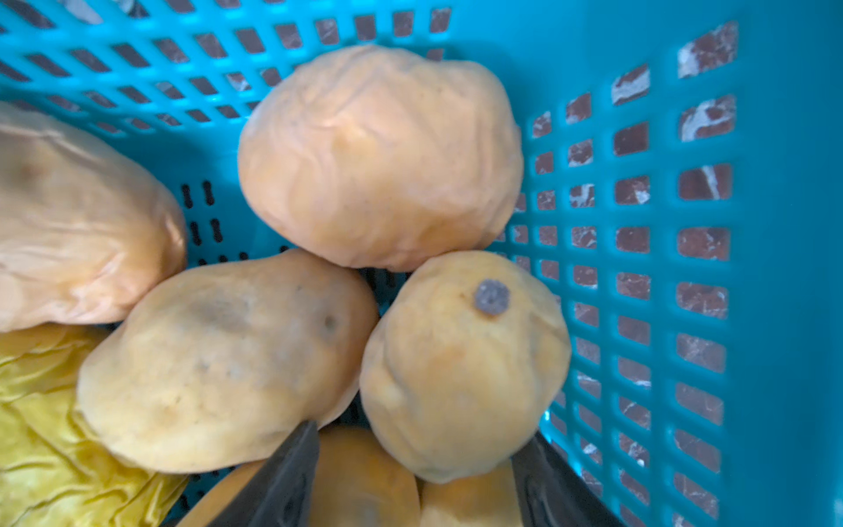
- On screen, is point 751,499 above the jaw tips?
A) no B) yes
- A
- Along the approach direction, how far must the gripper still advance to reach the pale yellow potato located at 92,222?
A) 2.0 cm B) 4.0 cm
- A
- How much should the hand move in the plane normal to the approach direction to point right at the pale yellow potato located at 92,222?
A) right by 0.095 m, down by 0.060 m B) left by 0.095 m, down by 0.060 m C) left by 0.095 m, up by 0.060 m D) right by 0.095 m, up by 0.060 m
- C
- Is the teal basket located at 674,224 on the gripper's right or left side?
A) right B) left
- A
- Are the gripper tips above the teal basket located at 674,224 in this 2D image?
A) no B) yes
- A
